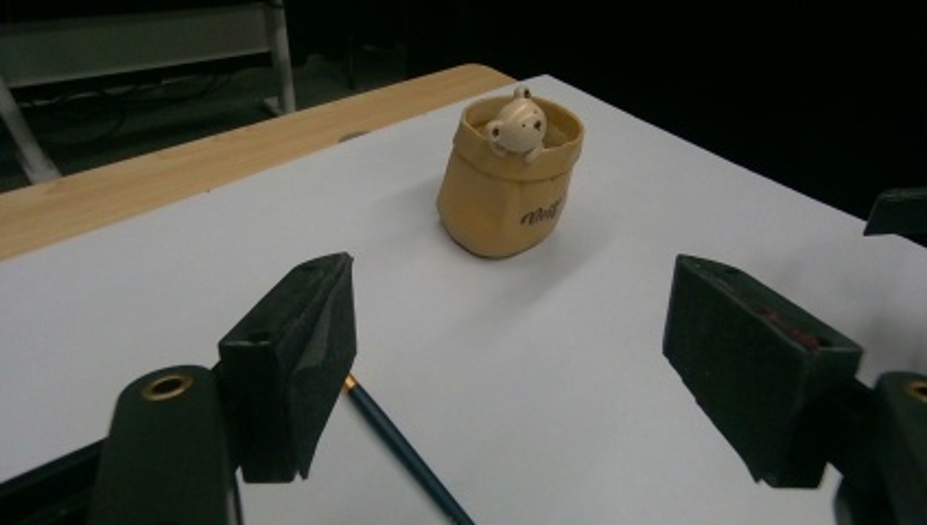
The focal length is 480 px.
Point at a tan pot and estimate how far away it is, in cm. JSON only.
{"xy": [503, 191], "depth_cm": 26.9}
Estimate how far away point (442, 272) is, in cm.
29.2
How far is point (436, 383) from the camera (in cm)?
23.5
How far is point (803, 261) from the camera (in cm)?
34.6
